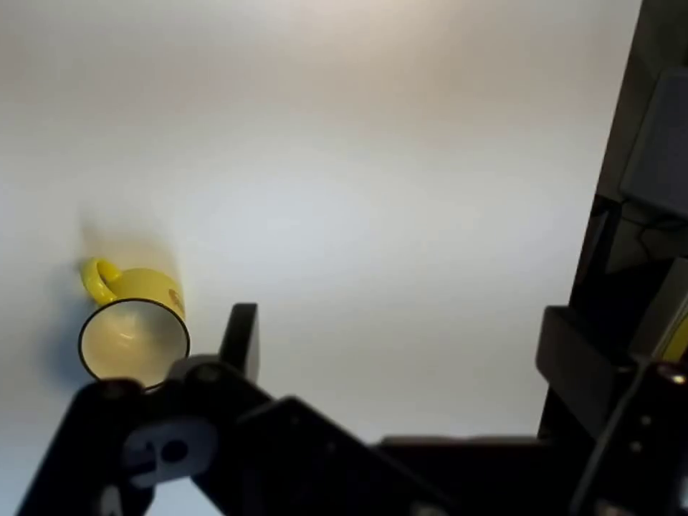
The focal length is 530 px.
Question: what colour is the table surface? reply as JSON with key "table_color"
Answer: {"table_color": "white"}

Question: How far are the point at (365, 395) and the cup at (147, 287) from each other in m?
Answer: Somewhere around 0.323 m.

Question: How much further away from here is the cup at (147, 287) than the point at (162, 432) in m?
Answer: Close to 0.369 m.

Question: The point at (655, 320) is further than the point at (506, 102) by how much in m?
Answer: 0.817 m.

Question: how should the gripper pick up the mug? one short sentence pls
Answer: Open the jaws and close gently on the rim or the handle, since it looks like hard, breakable ceramic.

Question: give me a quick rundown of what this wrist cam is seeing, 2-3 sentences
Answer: A mostly empty white tabletop with a yellow mug at the left, its open end facing the camera. Dark gripper jaws come in from the bottom and the lower right. Past the table's right edge there's a dim area with some dark and grey items that are hard to make out.

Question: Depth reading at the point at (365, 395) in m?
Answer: Looks like 0.672 m.

